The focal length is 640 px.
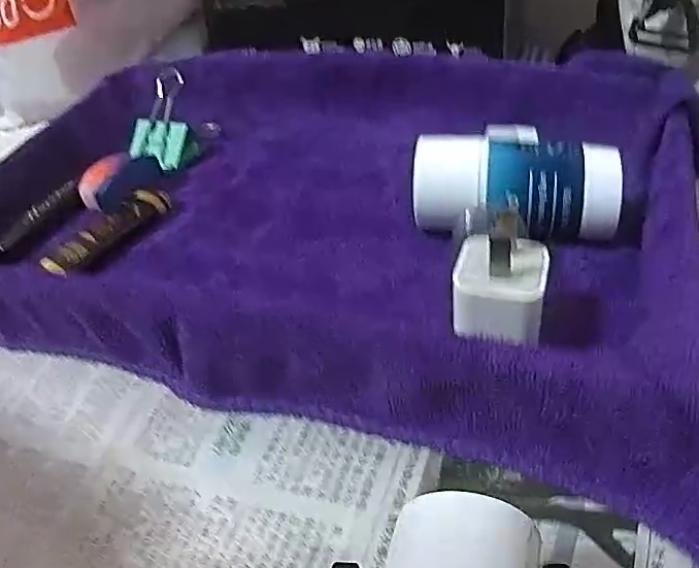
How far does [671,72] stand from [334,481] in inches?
9.41

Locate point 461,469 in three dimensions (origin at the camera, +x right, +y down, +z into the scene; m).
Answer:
(0.030, 0.050, 0.165)

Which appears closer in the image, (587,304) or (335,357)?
(335,357)

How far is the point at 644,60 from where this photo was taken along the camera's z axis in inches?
10.83

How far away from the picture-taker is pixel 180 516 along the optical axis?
0.166m

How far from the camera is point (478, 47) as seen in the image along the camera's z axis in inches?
14.88

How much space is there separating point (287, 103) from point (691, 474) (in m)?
0.292

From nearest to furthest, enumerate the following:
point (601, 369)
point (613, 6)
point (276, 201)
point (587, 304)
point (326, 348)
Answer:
point (601, 369) < point (326, 348) < point (587, 304) < point (276, 201) < point (613, 6)

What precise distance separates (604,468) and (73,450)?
6.43 inches

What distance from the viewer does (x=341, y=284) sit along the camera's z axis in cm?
22.8

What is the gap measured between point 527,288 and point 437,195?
0.216 feet

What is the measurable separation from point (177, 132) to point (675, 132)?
0.237 meters

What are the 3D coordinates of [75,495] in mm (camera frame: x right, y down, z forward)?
(-87, 60, 177)

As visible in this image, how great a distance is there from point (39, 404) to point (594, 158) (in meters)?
0.218

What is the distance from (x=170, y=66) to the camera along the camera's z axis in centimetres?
37.7

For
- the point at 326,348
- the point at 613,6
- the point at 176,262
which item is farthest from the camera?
the point at 613,6

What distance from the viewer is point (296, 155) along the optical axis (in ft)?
1.028

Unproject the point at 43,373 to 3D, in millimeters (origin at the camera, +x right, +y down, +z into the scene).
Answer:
(-118, 28, 223)

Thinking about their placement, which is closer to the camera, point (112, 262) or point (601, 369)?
point (601, 369)

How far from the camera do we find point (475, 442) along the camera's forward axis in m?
0.158

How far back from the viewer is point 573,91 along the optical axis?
11.37 inches

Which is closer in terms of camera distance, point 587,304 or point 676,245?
point 676,245

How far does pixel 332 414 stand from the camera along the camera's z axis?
0.175 meters
